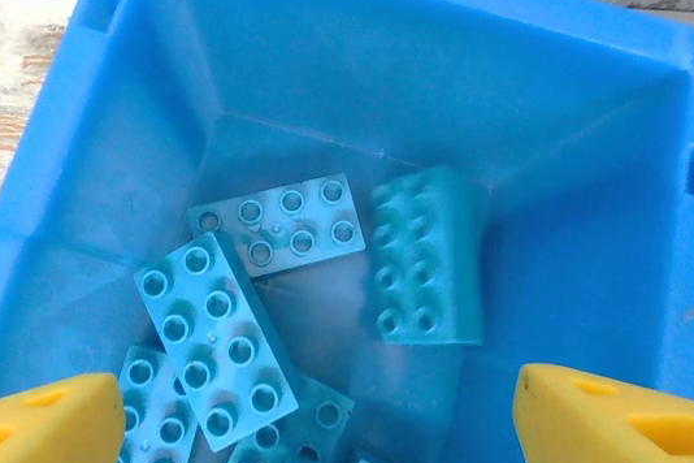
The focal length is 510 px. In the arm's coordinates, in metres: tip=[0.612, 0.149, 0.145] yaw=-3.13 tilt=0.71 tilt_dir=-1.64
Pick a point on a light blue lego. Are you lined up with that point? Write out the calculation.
Light blue lego: at (289, 226)
Spot straight below the gripper: (301, 367)
Offset right in the image ≈ -0.004 m
Offset up in the image ≈ 0.052 m
Image right, in the arm's axes = (cos(yaw), sin(yaw)) = (cos(-3.13), sin(-3.13)) = (-1.000, -0.012)
Image up, in the arm's axes = (-sin(yaw), cos(yaw)) = (0.012, -1.000)
Move = offset right × image right + offset up × image up = -0.004 × (-1.000, -0.012) + 0.052 × (0.012, -1.000) = (0.005, -0.052) m
Target = tip + move = (0.612, 0.149) + (0.005, -0.052) = (0.617, 0.097) m
Length of the move = √(0.005² + (-0.052)²) = 0.052 m
Lined up (within 0.02 m)? 0.052 ≥ 0.02, so no
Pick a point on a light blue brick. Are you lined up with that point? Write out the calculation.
Light blue brick: at (308, 433)
Spot straight below the gripper: (301, 367)
Offset right in the image ≈ 0.002 m
Offset up in the image ≈ -0.022 m
Image right, in the arm's axes = (cos(yaw), sin(yaw)) = (cos(-3.13), sin(-3.13)) = (-1.000, -0.012)
Image up, in the arm's axes = (-sin(yaw), cos(yaw)) = (0.012, -1.000)
Move = offset right × image right + offset up × image up = 0.002 × (-1.000, -0.012) + (-0.022) × (0.012, -1.000) = (-0.002, 0.022) m
Target = tip + move = (0.612, 0.149) + (-0.002, 0.022) = (0.610, 0.171) m
Length of the move = √((-0.002)² + 0.022²) = 0.022 m
Lined up (within 0.02 m)? 0.022 ≥ 0.02, so no
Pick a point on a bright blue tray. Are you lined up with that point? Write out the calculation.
Bright blue tray: at (251, 50)
Spot straight below the gripper: (301, 367)
Offset right in the image ≈ -0.017 m
Offset up in the image ≈ 0.099 m
Image right, in the arm's axes = (cos(yaw), sin(yaw)) = (cos(-3.13), sin(-3.13)) = (-1.000, -0.012)
Image up, in the arm's axes = (-sin(yaw), cos(yaw)) = (0.012, -1.000)
Move = offset right × image right + offset up × image up = -0.017 × (-1.000, -0.012) + 0.099 × (0.012, -1.000) = (0.018, -0.099) m
Target = tip + move = (0.612, 0.149) + (0.018, -0.099) = (0.630, 0.050) m
Length of the move = √(0.018² + (-0.099)²) = 0.101 m
Lined up (within 0.02 m)? 0.101 ≥ 0.02, so no
